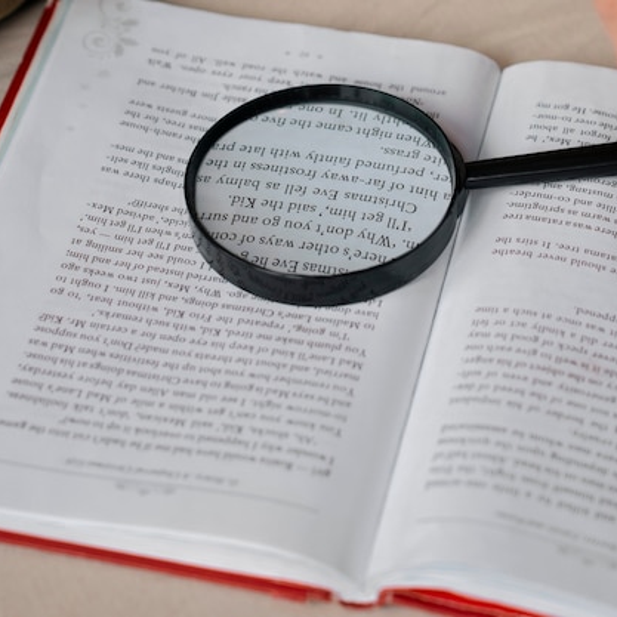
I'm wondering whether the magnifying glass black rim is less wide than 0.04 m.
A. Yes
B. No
B. No
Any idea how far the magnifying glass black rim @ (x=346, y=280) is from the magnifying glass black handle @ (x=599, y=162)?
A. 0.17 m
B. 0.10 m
B. 0.10 m
